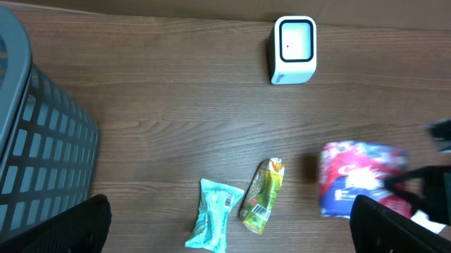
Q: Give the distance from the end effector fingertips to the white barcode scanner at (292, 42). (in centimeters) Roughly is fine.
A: 45 cm.
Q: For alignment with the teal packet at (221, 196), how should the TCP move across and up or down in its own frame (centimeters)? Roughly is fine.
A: Left by 1 cm, then down by 23 cm.
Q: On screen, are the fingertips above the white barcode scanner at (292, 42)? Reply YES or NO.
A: NO.
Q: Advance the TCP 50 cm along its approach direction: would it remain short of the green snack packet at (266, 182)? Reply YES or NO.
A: NO.
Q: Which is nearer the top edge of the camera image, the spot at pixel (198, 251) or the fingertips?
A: The fingertips.
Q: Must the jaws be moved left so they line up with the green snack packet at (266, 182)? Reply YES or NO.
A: NO.
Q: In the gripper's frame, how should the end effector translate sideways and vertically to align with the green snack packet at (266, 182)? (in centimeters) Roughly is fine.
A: Right by 7 cm, then down by 21 cm.
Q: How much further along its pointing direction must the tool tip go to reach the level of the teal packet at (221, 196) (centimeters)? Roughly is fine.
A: 26 cm.
